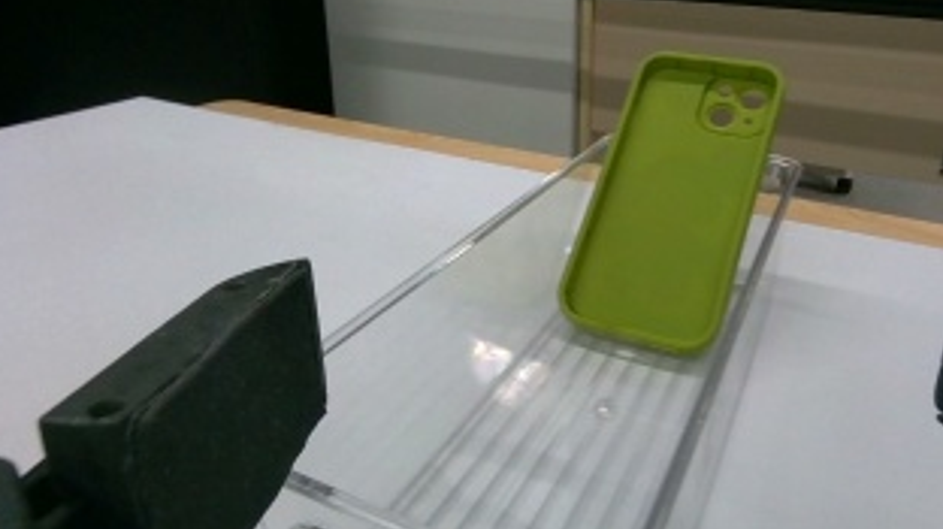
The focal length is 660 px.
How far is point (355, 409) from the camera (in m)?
0.189
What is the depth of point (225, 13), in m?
1.508
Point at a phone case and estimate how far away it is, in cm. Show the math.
Pixel: (672, 204)
Edge pixels: (599, 177), (750, 219)
Size in the image = sqrt((750 - 599)**2 + (219 - 177)**2) = 157 px
Actual size ~ 7.6 cm
Distance = focal length * actual size / size in the image = 660 * 7.6 / 157 = 31.9 cm
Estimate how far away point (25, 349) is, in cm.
28.4
